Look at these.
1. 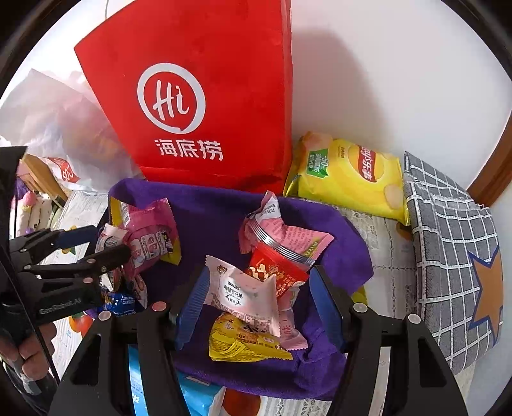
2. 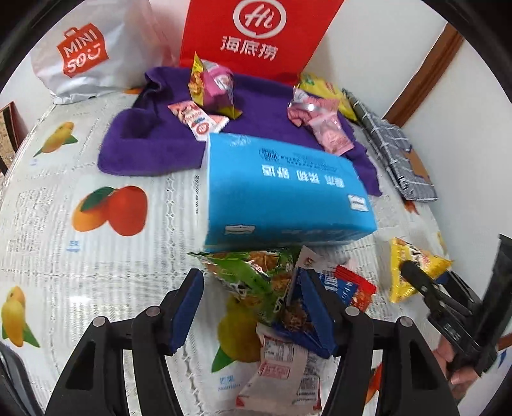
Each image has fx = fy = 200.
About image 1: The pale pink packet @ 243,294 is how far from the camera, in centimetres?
13.6 centimeters
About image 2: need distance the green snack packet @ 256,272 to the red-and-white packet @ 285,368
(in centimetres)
7.4 centimeters
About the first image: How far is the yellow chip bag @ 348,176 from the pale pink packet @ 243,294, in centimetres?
19.0 centimeters
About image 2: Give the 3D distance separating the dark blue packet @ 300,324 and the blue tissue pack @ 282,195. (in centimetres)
9.6 centimeters
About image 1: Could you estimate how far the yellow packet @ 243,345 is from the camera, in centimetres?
12.0 centimeters
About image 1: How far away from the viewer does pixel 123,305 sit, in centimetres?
16.0 centimeters
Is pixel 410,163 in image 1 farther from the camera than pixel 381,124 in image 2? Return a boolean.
false
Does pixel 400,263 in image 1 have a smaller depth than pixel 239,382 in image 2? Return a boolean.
false
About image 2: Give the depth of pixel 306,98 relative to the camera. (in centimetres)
25.0 centimeters
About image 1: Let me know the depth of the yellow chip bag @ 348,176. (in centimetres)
22.8 centimeters
